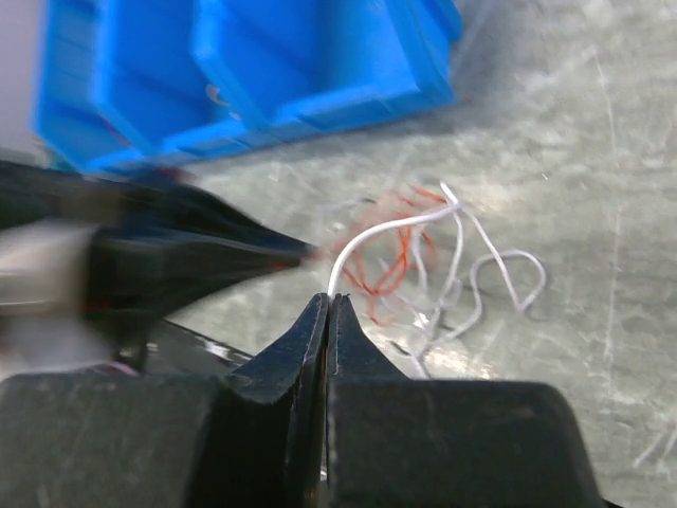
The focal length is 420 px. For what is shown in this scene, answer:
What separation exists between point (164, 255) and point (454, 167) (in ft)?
0.680

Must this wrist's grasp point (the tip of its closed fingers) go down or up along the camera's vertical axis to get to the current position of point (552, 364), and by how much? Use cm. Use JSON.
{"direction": "down", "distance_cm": 5.1}

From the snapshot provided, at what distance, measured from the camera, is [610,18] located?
0.830ft

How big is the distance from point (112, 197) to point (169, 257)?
0.142ft

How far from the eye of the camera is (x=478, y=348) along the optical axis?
0.919 feet

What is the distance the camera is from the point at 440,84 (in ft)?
0.851

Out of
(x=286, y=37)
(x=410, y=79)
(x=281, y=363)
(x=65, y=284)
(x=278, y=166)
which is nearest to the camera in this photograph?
(x=281, y=363)

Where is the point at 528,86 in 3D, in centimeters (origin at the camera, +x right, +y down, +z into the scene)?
(12.1, -11.1, 27.6)

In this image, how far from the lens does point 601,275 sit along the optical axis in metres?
0.244

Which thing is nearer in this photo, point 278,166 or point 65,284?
point 65,284

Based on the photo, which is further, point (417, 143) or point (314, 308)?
point (417, 143)

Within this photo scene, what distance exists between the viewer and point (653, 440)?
22.5 centimetres

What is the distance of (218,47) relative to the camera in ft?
0.947

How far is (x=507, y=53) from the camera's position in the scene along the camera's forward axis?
0.286 m

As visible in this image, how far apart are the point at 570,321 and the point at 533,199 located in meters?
0.079

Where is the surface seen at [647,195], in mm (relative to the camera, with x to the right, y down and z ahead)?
(172, -32, 235)

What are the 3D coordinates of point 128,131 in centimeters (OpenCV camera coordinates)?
(-21.2, -11.6, 39.9)

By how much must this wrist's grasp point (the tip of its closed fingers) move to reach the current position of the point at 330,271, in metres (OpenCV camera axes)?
(-0.009, -0.002, 0.203)

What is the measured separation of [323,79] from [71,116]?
12.65 inches

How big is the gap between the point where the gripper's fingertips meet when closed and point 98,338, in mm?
99

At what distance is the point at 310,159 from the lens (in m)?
0.376

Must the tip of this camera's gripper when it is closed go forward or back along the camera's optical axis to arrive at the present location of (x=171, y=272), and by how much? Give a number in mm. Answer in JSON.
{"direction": "forward", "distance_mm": 37}

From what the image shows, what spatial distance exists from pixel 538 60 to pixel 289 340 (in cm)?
26.9

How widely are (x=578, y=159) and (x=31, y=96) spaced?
80.7 centimetres

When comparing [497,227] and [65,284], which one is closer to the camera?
[65,284]

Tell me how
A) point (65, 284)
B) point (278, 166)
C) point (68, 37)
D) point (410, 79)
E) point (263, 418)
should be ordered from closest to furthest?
point (263, 418) < point (65, 284) < point (410, 79) < point (278, 166) < point (68, 37)

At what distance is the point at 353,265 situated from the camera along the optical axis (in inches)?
13.42
